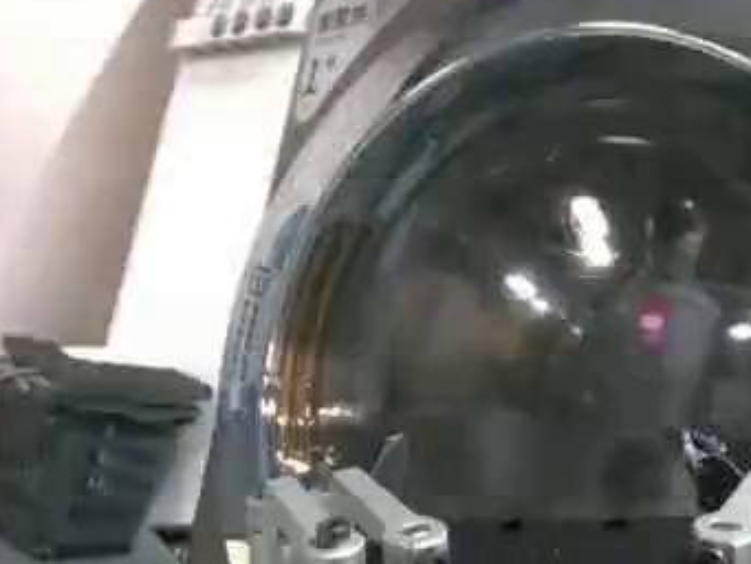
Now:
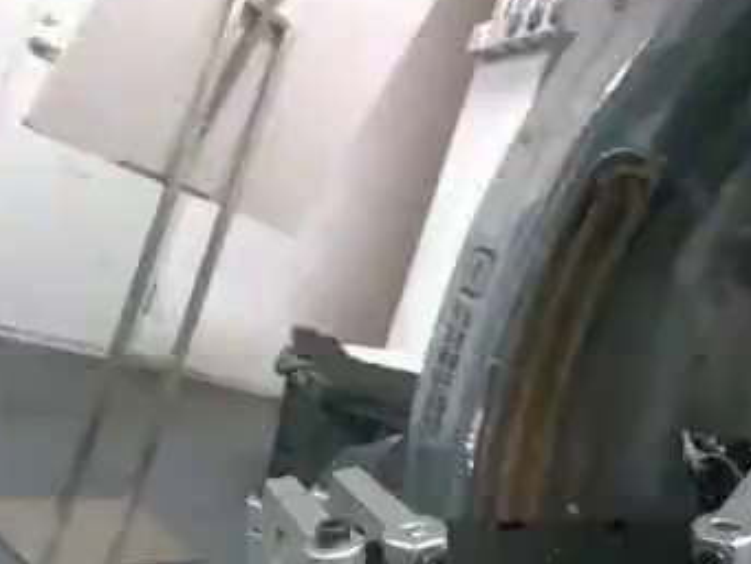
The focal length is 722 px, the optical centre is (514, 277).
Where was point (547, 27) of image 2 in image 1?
[253, 31]
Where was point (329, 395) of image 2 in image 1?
[60, 398]
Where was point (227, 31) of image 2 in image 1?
out of view
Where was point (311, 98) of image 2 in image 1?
[9, 101]
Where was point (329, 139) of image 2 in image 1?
[32, 142]
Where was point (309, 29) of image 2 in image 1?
out of view
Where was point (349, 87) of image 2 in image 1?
[51, 89]
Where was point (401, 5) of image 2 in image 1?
[103, 9]
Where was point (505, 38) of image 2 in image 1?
[211, 38]
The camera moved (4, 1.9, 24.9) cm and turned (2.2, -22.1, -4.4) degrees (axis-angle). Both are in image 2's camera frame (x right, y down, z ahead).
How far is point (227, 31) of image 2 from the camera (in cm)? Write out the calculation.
Same point in image 1: out of view, so can't triangulate
Depth by eye ≈ 131.7 cm
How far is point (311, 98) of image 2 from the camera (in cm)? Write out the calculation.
Same point in image 1: (9, 101)
Lens distortion: too large to triangulate
Depth by eye ≈ 147.6 cm
